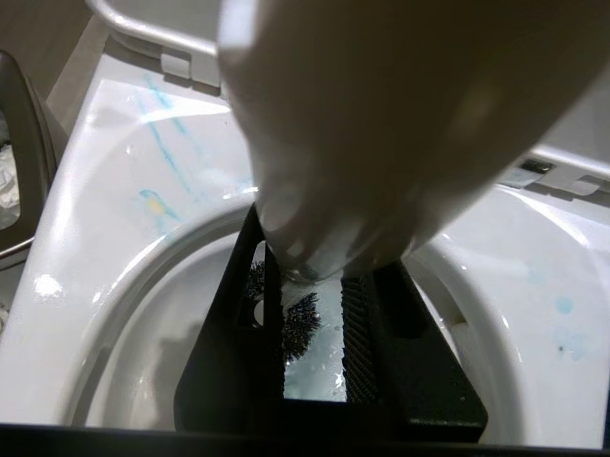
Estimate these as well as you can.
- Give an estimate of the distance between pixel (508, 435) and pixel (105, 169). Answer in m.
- Roughly 0.318 m
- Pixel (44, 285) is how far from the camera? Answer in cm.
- Roughly 22.8 cm
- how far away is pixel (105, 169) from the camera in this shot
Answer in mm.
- Roughly 252 mm
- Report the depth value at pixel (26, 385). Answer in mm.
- Roughly 213 mm
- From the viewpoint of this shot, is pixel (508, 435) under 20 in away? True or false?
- True
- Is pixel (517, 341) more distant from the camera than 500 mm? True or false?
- False
